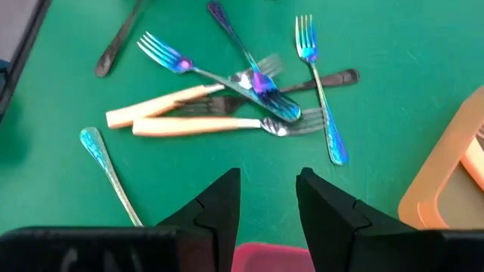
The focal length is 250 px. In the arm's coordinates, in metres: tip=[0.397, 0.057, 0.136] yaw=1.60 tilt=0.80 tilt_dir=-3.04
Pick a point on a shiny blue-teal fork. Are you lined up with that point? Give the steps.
Shiny blue-teal fork: pixel (306, 47)
Where the gripper would land if lowered vertically: (267, 217)
Error right in the picture ~ 0.054 m
Error up in the picture ~ 0.194 m
Picture right, in the arm's axes = (cos(yaw), sin(yaw)) = (cos(1.60), sin(1.60)) = (-0.029, 1.000)
Picture up, in the arm's axes = (-sin(yaw), cos(yaw)) = (-1.000, -0.029)
Move = error right * picture right + error up * picture up = 0.054 * (-0.029, 1.000) + 0.194 * (-1.000, -0.029) = (-0.196, 0.048) m
Goal = tip + move = (0.397, 0.057) + (-0.196, 0.048) = (0.201, 0.105) m
Distance to move = sqrt((-0.196)**2 + 0.048**2) = 0.202 m
Lined up (within 0.02 m)? 0.202 >= 0.02, so no
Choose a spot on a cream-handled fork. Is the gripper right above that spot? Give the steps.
Cream-handled fork: pixel (162, 127)
Where the gripper would land if lowered vertically: (267, 217)
Error right in the picture ~ -0.106 m
Error up in the picture ~ 0.088 m
Picture right, in the arm's axes = (cos(yaw), sin(yaw)) = (cos(1.60), sin(1.60)) = (-0.029, 1.000)
Picture up, in the arm's axes = (-sin(yaw), cos(yaw)) = (-1.000, -0.029)
Move = error right * picture right + error up * picture up = -0.106 * (-0.029, 1.000) + 0.088 * (-1.000, -0.029) = (-0.085, -0.109) m
Goal = tip + move = (0.397, 0.057) + (-0.085, -0.109) = (0.312, -0.052) m
Distance to move = sqrt((-0.085)**2 + (-0.109)**2) = 0.138 m
Lined up (within 0.02 m)? 0.138 >= 0.02, so no
